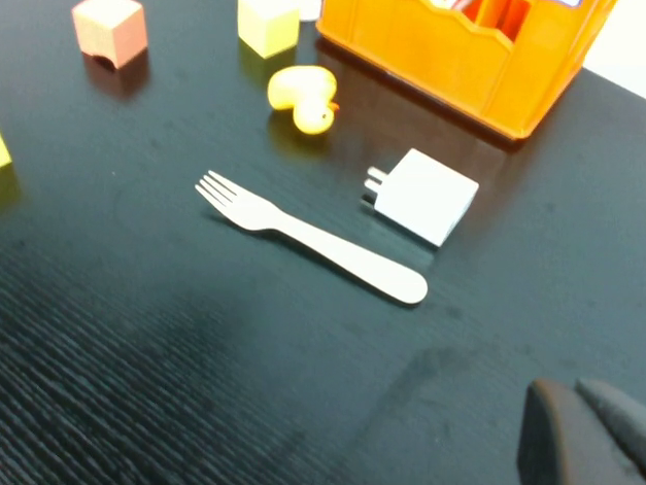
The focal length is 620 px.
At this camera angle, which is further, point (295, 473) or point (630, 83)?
point (630, 83)

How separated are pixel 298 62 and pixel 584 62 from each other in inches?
9.85

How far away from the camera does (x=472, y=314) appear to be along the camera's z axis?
39.2 centimetres

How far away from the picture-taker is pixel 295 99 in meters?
0.456

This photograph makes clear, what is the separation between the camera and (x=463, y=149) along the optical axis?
0.477m

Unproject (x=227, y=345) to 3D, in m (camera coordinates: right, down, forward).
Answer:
(-0.055, 0.059, 0.357)

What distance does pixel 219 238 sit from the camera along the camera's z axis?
39.9 cm

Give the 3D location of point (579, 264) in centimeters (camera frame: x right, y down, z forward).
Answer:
(17.4, 1.5, 42.8)

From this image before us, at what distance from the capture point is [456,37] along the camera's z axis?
459 millimetres

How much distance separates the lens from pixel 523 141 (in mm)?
491

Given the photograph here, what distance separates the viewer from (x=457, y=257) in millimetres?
416

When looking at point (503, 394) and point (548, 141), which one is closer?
point (503, 394)

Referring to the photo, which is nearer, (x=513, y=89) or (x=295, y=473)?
(x=295, y=473)

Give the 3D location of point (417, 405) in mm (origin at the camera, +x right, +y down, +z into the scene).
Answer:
(53, 92, 352)

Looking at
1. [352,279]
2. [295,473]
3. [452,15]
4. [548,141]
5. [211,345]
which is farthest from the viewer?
[548,141]

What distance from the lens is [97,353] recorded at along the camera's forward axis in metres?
0.344

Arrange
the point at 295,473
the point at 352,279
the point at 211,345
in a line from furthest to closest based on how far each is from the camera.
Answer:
the point at 352,279
the point at 211,345
the point at 295,473

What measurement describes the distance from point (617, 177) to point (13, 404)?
0.436 m

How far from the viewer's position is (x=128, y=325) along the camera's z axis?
0.356 meters

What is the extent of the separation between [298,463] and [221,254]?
137 millimetres

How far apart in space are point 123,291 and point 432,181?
0.207 metres

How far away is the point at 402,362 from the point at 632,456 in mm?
279

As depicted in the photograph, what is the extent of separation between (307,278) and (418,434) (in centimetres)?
11.5
